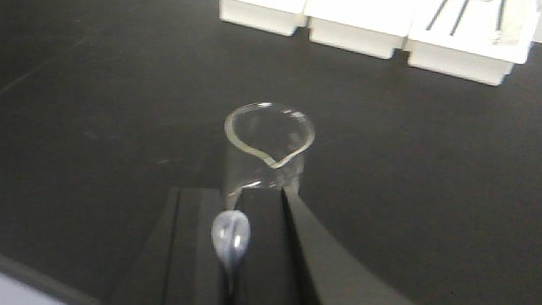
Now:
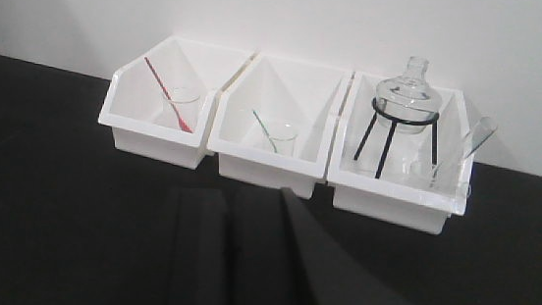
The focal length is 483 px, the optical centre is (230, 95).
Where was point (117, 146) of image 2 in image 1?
[222, 18]
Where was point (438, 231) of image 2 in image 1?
[498, 83]
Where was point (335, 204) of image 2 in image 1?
[410, 63]
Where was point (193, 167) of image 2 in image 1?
[289, 34]
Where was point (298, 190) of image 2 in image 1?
[379, 51]
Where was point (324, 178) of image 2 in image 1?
[406, 37]
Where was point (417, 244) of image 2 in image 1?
[481, 90]
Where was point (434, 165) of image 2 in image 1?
[499, 33]
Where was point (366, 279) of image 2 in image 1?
on the gripper
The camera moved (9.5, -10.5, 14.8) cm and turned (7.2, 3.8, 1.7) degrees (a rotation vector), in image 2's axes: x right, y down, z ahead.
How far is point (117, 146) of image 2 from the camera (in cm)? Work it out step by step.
Match in image 1: (222, 18)
Lens distortion: small
With the camera's turn undone = (222, 18) rotated by (-7.2, -3.8, -1.7) degrees = (189, 80)
Shift in x = 189 - 117 = 72 px
Pixels from centre = 189 - 230 = -41 px
Depth = (focal length * move right - pixels from centre * move ahead) / shift = (483 * 9.5 - (-41) * 14.8) / 72 = (4588.5 - (-606.8)) / 72 = 5195.3 / 72 = 72.2 cm
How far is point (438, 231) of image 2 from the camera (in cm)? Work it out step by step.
Match in image 1: (498, 83)
Lens distortion: small
With the camera's turn undone = (498, 83) rotated by (-7.2, -3.8, -1.7) degrees = (459, 136)
Shift in y = 136 - 231 = -95 px
Pixels from centre = 136 - 95 = 41 px
Depth = (focal length * move down - pixels from centre * move ahead) / shift = (483 * (-10.5) - 41 * 14.8) / (-95) = (-5071.5 - 606.8) / (-95) = -5678.3 / (-95) = 59.8 cm
